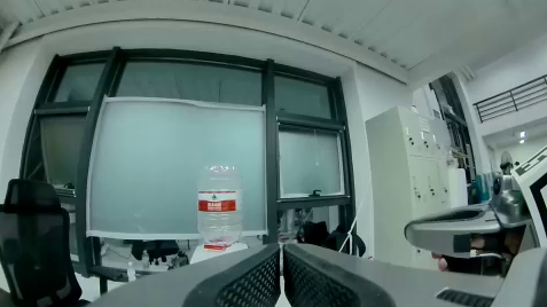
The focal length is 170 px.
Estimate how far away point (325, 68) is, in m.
1.82
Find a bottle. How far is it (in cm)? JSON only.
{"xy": [219, 193], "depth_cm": 78.3}
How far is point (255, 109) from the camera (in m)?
1.60
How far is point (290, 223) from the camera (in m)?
1.83
